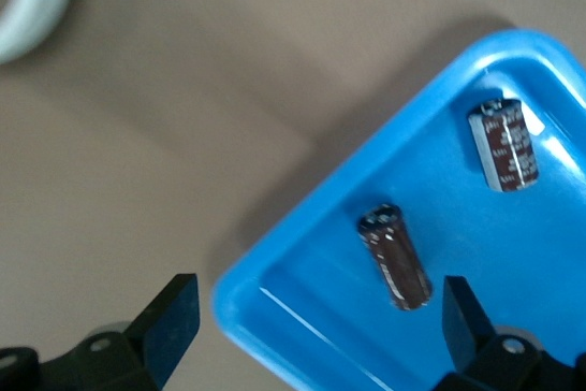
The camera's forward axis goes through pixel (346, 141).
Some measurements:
the fingertips are the origin. camera axes are x right, y up, z backward. where is the dark cylindrical capacitor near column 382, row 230, in m? (0.031, 0.010, -0.078)
